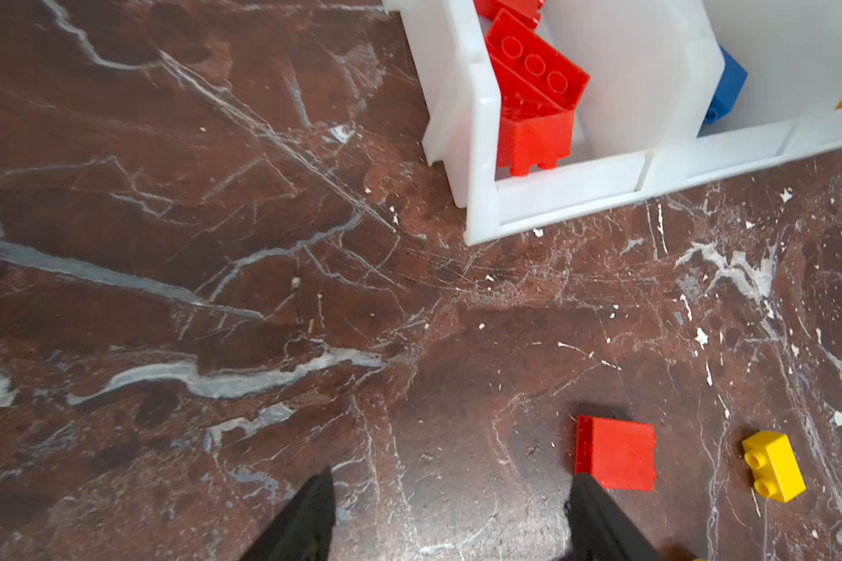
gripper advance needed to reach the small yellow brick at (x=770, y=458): 9.8 cm
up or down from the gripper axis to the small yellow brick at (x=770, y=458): down
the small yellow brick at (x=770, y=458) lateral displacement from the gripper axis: 19.2 cm to the right
